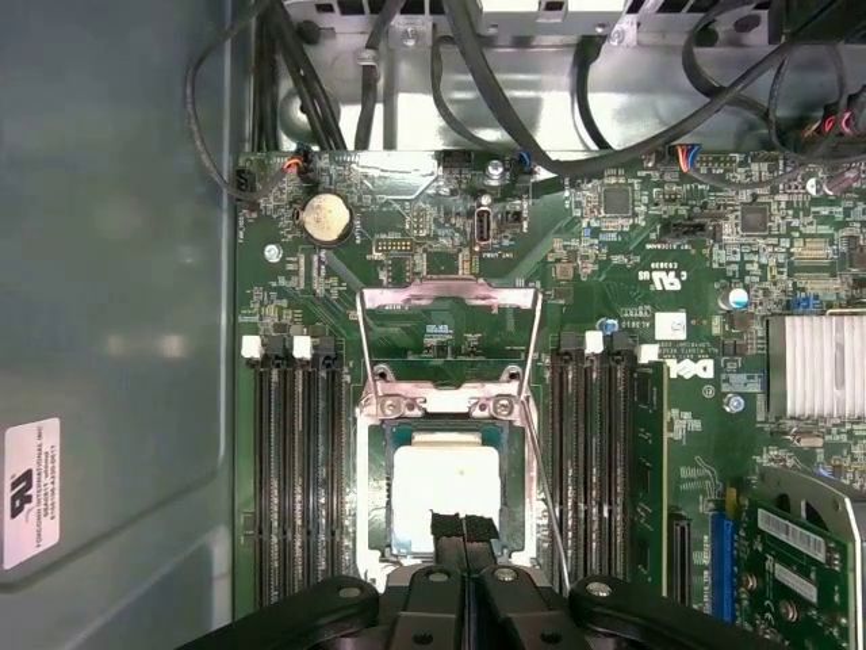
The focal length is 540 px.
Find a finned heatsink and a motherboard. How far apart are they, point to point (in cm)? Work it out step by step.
Finned heatsink: at (816, 351), depth ~ 21.7 cm
Motherboard: at (449, 310), depth ~ 22.9 cm
Difference in the image plane ~ 15.1 cm
Depth difference = 22.9 - 21.7 = 1.2 cm
Total distance = sqrt(difference in the image plane**2 + depth difference**2) = sqrt(15.1**2 + 1.2**2) = 15.1 cm
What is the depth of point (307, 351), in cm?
21.2
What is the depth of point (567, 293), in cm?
22.7
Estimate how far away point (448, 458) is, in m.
0.220
